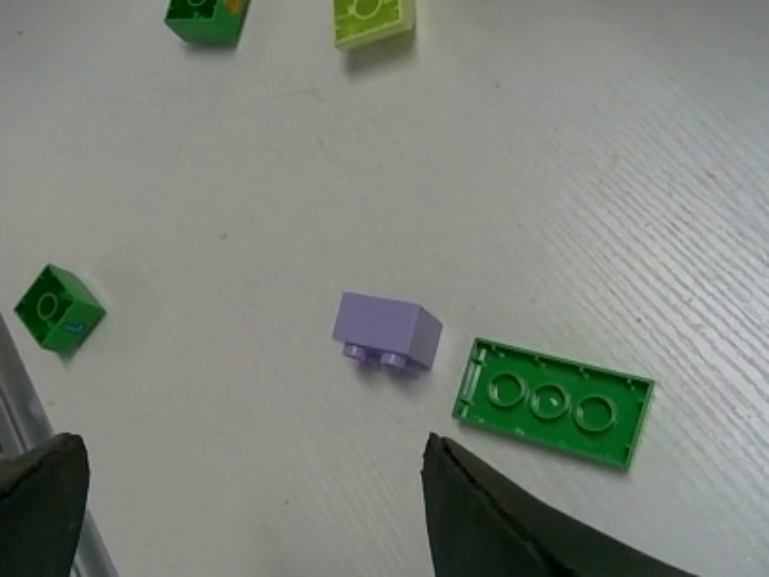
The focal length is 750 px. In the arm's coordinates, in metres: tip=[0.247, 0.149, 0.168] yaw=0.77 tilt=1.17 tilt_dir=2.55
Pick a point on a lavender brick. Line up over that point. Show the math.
Lavender brick: pixel (390, 329)
Going straight down, the gripper lands at: (446, 501)
Error right in the picture ~ -0.011 m
Error up in the picture ~ 0.061 m
Picture right, in the arm's axes = (cos(yaw), sin(yaw)) = (cos(0.77), sin(0.77)) = (0.718, 0.696)
Picture up, in the arm's axes = (-sin(yaw), cos(yaw)) = (-0.696, 0.718)
Move = error right * picture right + error up * picture up = -0.011 * (0.718, 0.696) + 0.061 * (-0.696, 0.718) = (-0.050, 0.036) m
New position = tip + move = (0.247, 0.149) + (-0.050, 0.036) = (0.197, 0.185) m
Distance to move = sqrt((-0.050)**2 + 0.036**2) = 0.062 m
Already lined up (within 0.02 m)? 0.062 >= 0.02, so no
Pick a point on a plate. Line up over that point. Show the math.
Plate: pixel (555, 403)
Going straight down, the gripper lands at: (446, 501)
Error right in the picture ~ 0.043 m
Error up in the picture ~ 0.034 m
Picture right, in the arm's axes = (cos(yaw), sin(yaw)) = (cos(0.77), sin(0.77)) = (0.718, 0.696)
Picture up, in the arm's axes = (-sin(yaw), cos(yaw)) = (-0.696, 0.718)
Move = error right * picture right + error up * picture up = 0.043 * (0.718, 0.696) + 0.034 * (-0.696, 0.718) = (0.007, 0.054) m
New position = tip + move = (0.247, 0.149) + (0.007, 0.054) = (0.254, 0.203) m
Distance to move = sqrt(0.007**2 + 0.054**2) = 0.054 m
Already lined up (within 0.02 m)? 0.054 >= 0.02, so no
